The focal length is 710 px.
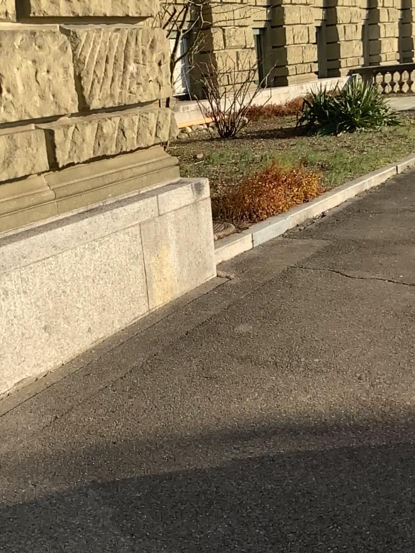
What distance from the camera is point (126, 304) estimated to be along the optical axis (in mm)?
4178

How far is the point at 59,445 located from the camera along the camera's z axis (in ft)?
9.60

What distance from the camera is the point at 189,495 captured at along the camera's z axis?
2.56 m

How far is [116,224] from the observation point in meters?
3.98

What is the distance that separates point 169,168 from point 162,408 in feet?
6.18

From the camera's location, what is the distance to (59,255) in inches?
143

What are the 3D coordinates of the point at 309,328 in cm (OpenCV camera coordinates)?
(55, 28, 393)

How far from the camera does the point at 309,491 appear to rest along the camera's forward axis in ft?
8.36

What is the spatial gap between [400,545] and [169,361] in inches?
63.6

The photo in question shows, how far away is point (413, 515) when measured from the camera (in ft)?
7.89

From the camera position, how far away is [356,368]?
11.3 ft

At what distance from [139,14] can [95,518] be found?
2.96 meters

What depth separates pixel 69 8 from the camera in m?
3.68

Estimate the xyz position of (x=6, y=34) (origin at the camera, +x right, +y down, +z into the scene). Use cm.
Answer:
(-99, -118, 335)

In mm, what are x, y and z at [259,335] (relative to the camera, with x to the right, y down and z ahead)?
(280, 314, 3886)

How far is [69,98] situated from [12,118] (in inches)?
17.0
